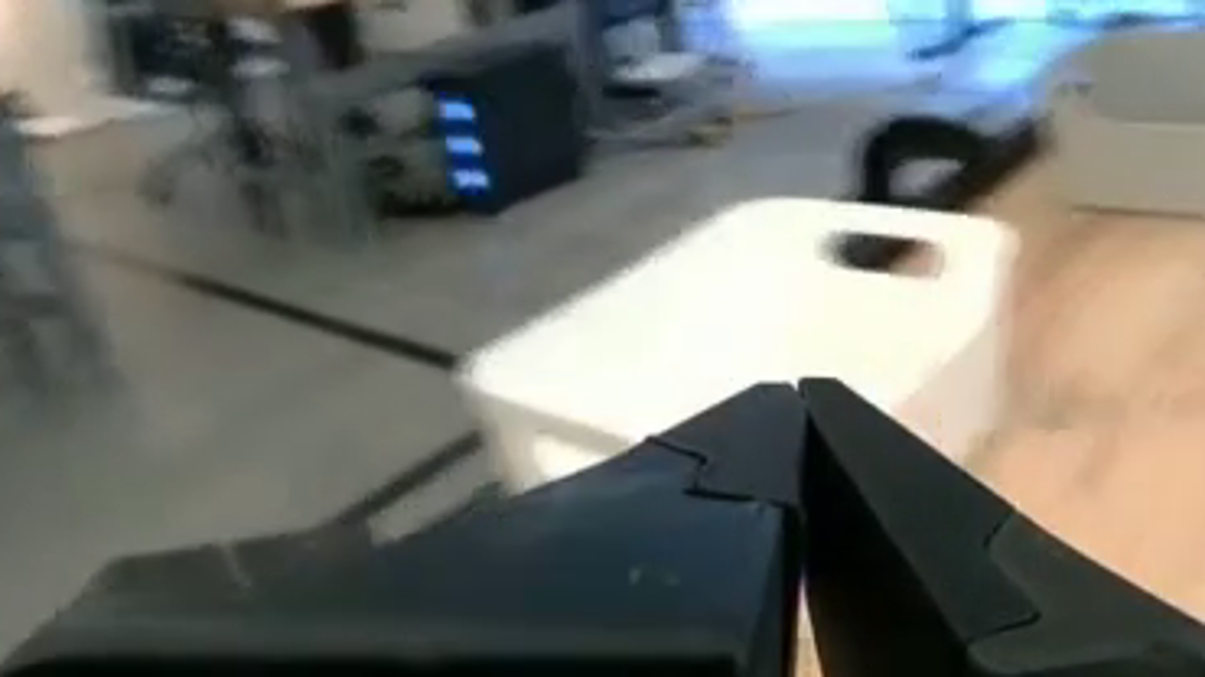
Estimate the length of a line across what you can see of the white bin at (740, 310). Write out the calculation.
Real span ≈ 21.0 cm
Edges: (475, 356), (1008, 320)
Span in the image = √((1008 − 475)² + (356 − 320)²) = 534 px
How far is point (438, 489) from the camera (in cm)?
209.3
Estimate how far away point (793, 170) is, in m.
3.51
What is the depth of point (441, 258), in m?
3.34
